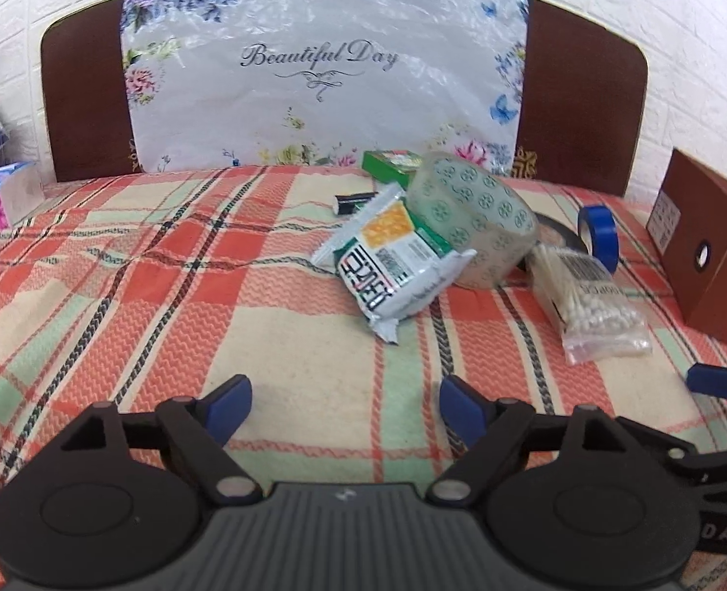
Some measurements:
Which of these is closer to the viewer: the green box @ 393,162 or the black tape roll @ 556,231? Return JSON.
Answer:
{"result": "black tape roll"}
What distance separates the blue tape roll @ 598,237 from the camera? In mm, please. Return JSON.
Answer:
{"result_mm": 215}
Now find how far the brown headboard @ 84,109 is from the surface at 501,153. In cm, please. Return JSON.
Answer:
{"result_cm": 52.2}
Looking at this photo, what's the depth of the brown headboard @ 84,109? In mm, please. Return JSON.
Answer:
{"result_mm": 315}
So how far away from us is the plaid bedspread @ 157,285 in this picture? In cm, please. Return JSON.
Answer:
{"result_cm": 19.1}
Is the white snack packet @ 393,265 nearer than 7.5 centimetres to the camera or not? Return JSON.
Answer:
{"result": false}
